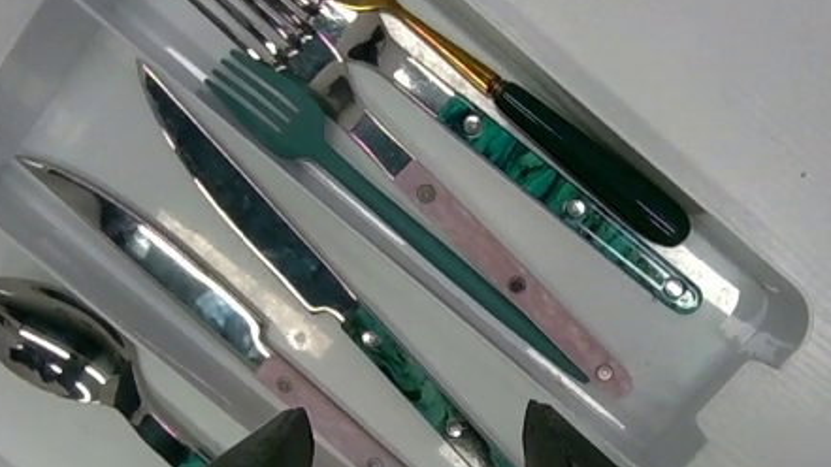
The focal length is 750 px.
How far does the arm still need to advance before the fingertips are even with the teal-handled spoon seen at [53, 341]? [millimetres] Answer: 87mm
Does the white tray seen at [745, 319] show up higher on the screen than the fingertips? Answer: yes
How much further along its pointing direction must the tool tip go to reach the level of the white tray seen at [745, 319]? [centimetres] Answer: 9.5cm
